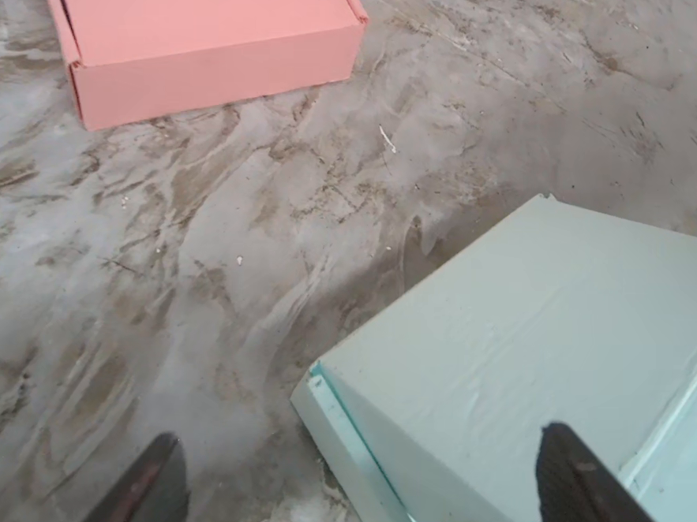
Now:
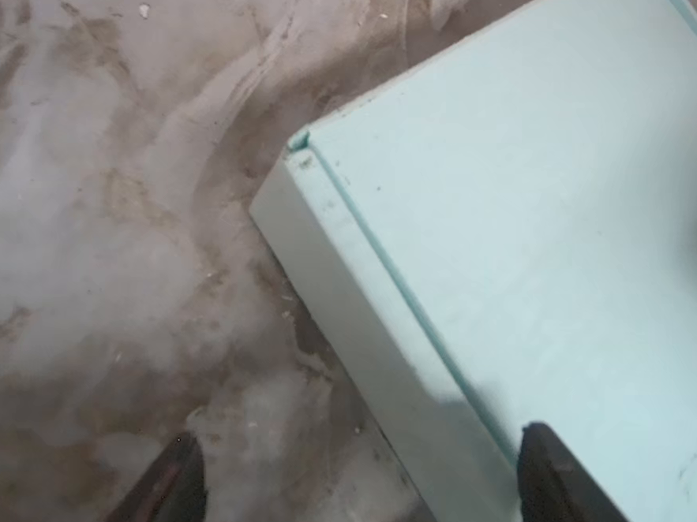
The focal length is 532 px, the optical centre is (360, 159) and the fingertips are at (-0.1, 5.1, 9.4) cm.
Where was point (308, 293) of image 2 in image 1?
[326, 455]
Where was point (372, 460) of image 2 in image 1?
out of view
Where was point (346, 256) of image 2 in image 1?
[342, 437]
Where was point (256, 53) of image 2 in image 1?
[305, 282]
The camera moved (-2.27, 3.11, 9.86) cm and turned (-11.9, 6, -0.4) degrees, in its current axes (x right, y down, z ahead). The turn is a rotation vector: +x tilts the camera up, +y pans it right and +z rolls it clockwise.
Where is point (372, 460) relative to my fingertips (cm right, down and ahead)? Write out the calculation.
In image 1: out of view, so can't triangulate
Depth by eye ≈ 13.2 cm
Right of the camera ≈ 0.3 cm
Down from the camera ≈ 6.9 cm
From the fingertips = (right, down, depth) - fingertips = (0.3, 6.9, 13.2) - (-0.1, 5.1, 9.4) = (0.4, 1.8, 3.8) cm
Between the fingers? no
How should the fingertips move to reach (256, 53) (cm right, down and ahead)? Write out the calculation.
In image 1: (305, 282)
Lens distortion: small, but non-square pixels can throw off triangulation
Depth by eye ≈ 15.8 cm
Right of the camera = (x - centre x) * depth / focal length = (256 - 360) * 15.8 / 532 = -3.1 cm
Down from the camera = (y - centre y) * depth / focal length = (53 - 159) * 15.8 / 532 = -3.1 cm
From the fingertips = (right, down, depth) - fingertips = (-3.1, -3.1, 15.8) - (-0.1, 5.1, 9.4) = (-3.0, -8.2, 6.4) cm
Between the fingers? no
